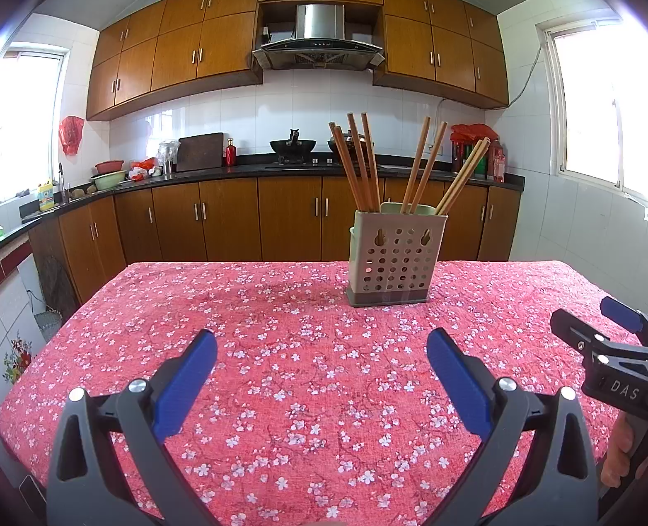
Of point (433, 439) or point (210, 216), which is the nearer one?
point (433, 439)

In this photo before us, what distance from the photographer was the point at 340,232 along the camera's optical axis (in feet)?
5.079

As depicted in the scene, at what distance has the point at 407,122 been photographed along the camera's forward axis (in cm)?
178.5

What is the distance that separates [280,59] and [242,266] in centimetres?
168.7

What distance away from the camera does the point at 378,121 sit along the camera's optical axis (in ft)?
5.837

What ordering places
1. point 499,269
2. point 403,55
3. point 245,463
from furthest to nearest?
point 403,55 → point 499,269 → point 245,463

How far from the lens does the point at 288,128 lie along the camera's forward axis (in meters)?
1.771

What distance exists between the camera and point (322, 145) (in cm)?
183.9

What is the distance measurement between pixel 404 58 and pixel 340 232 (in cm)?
133.0

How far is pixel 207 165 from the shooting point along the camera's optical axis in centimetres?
175.3

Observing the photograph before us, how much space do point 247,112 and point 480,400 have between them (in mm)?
2150

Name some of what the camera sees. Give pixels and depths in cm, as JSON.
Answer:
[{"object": "black counter", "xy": [282, 170], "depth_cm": 137.9}, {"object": "beige perforated utensil holder", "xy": [397, 261], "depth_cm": 34.4}, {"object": "red floral tablecloth", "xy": [307, 364], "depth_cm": 25.9}]

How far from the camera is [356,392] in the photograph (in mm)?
223

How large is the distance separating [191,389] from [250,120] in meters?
2.086

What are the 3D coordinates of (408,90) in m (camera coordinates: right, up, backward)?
(0.700, 1.426, -1.670)

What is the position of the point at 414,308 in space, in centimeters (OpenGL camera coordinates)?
(13.6, -6.8, -36.0)

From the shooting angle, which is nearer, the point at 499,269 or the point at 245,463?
the point at 245,463

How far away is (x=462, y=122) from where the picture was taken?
1.772 meters
